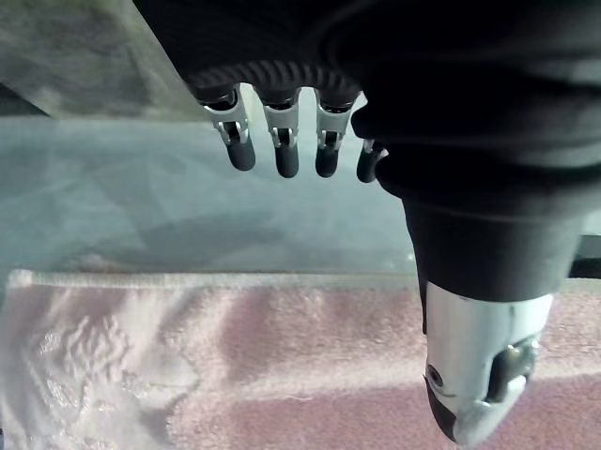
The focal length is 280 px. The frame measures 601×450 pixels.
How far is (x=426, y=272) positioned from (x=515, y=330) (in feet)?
0.071

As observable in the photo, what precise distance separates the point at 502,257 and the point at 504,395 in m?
0.044

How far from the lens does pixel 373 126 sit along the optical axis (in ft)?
0.204

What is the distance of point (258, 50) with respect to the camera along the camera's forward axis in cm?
6.6

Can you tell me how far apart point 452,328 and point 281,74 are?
0.075 metres

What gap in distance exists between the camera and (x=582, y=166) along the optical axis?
1.89 inches

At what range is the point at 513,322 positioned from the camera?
0.196 ft

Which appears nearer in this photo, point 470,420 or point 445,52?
point 445,52

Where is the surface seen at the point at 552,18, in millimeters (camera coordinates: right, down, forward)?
(35, -31, 39)

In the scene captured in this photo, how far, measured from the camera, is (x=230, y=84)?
89mm

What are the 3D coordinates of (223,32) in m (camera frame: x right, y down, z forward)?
(-0.020, -0.046, 0.064)

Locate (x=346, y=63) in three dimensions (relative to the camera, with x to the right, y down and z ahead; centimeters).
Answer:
(0.8, -3.7, 6.1)

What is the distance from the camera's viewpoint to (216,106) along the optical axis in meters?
0.110

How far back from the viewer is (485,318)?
60 millimetres

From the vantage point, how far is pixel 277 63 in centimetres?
6.8

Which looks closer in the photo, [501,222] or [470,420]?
[501,222]

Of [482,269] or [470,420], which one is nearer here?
[482,269]

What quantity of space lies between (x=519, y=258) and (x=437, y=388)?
46 mm

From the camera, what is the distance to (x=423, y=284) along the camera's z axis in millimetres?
70

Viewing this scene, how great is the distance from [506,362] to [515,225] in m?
0.037
